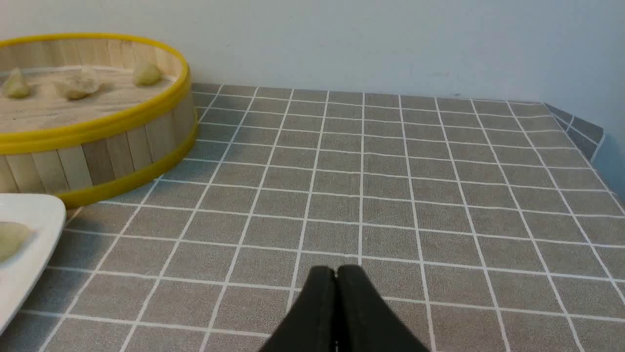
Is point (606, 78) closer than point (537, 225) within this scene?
No

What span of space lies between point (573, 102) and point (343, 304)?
596 millimetres

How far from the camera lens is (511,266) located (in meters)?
0.336

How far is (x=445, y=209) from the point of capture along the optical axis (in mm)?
391

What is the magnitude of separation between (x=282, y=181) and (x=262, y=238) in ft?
0.266

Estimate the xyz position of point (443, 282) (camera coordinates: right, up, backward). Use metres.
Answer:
(0.087, -0.071, -0.320)

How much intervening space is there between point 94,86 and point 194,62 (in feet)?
0.426

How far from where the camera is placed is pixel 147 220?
14.39 inches

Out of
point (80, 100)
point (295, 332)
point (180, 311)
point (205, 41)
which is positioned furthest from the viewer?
point (205, 41)

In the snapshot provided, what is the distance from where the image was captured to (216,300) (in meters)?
0.299

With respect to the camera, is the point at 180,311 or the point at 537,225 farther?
the point at 537,225

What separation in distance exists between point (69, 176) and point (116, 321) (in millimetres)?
140

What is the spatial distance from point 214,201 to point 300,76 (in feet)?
0.854

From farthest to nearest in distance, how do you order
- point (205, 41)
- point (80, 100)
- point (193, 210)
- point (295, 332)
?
point (205, 41) → point (80, 100) → point (193, 210) → point (295, 332)

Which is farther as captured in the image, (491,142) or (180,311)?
(491,142)

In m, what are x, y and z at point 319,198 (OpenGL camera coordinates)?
(-0.003, -0.013, -0.398)

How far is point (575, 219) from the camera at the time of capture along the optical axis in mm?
386

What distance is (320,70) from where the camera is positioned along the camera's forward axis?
0.579 metres

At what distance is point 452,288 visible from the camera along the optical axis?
316 mm

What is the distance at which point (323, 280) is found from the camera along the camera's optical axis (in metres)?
0.104

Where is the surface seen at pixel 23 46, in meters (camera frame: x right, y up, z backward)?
(-0.341, 0.157, -0.506)

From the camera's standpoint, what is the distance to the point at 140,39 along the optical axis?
52.0 cm

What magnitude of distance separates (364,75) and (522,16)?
0.647 ft
